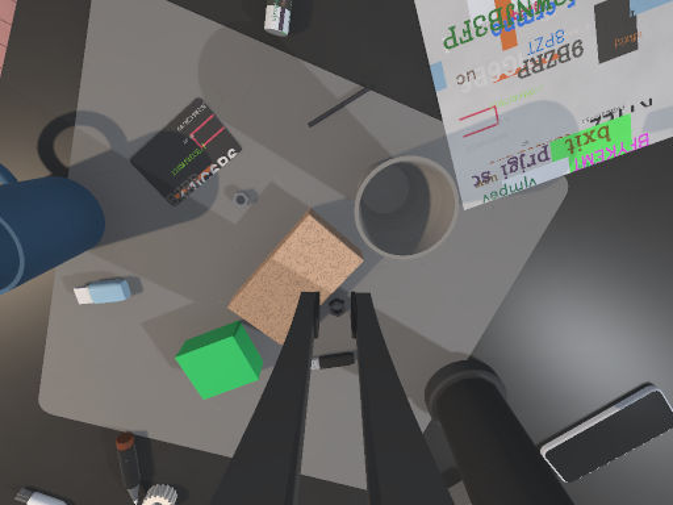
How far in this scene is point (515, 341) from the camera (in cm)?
38.6

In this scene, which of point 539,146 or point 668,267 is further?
point 668,267

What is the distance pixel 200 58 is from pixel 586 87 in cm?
32.9

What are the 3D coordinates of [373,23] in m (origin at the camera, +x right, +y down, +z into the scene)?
(0.030, -0.185, 0.277)

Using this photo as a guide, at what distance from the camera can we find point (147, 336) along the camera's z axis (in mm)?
364

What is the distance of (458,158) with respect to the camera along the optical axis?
0.315m

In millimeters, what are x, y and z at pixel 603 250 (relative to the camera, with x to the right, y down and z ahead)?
(275, -2, 353)

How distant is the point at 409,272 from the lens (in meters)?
0.352

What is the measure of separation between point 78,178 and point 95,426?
292 mm

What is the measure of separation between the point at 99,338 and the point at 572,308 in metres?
0.509

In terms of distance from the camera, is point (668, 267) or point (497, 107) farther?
point (668, 267)

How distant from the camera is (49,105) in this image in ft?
0.946

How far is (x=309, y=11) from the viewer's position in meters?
0.273

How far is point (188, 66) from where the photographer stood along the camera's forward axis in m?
0.282

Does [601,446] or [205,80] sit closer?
[205,80]

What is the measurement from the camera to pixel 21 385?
1.248ft

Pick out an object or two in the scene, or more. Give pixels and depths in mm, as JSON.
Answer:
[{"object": "card", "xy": [185, 153], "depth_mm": 303}, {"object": "block", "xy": [220, 359], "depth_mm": 343}, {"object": "cup", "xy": [405, 207], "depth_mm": 316}, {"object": "box", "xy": [293, 274], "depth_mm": 317}, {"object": "USB stick", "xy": [333, 360], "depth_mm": 372}, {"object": "nut", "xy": [241, 204], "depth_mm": 315}]

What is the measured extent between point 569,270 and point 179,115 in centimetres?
40.6
